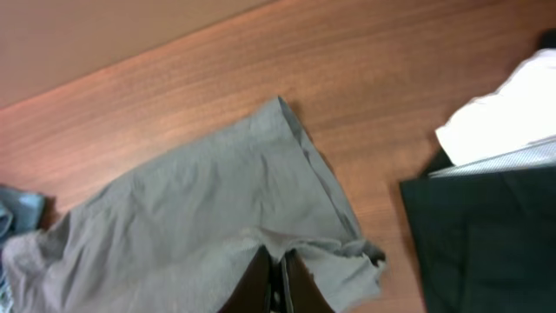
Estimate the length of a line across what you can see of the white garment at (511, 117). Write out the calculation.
Real size ≈ 6.8 cm
Opposite edges: (494, 93), (531, 143)
Apparent size = √((531 − 494)² + (143 − 93)²) = 62 px
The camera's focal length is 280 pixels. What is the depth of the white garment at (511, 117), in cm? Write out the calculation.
Depth = focal length × real size ÷ apparent size = 280 × 6.8 ÷ 62 = 30.7 cm
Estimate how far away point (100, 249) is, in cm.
42.8
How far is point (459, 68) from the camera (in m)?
0.357
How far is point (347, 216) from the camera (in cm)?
34.9
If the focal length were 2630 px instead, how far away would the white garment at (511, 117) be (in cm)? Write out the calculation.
Depth = focal length × real size ÷ apparent size = 2630 × 6.8 ÷ 62 = 288.5 cm
